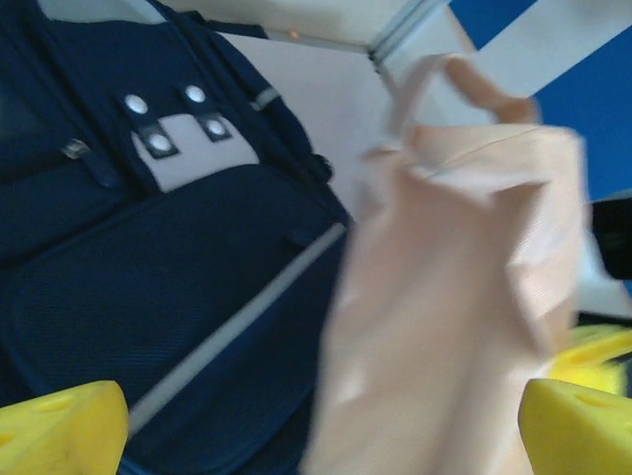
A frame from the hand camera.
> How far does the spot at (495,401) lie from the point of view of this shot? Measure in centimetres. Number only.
14.4
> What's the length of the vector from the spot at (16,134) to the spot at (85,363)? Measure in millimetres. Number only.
145
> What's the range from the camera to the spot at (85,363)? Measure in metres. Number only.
0.199
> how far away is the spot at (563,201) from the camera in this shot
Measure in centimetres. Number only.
15.8
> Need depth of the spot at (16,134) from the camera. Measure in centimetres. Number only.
24.7
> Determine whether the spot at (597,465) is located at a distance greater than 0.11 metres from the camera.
No.
